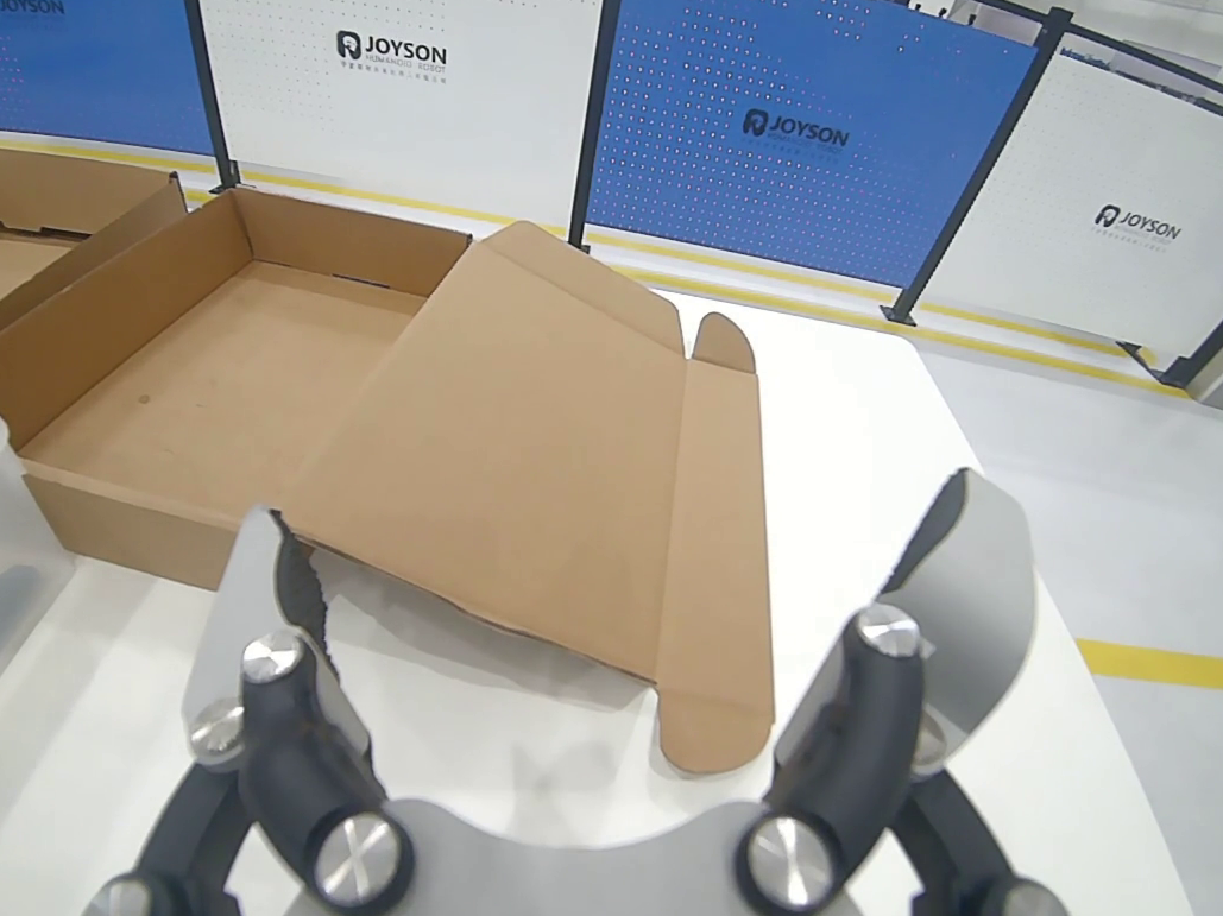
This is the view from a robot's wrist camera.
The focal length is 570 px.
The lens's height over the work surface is 279 mm.
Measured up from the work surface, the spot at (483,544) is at 40 mm.
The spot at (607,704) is 0 mm above the work surface.
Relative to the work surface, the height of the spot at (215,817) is 186 mm.
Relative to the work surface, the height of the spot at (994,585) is 218 mm.
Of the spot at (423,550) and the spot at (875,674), the spot at (875,674) is higher.
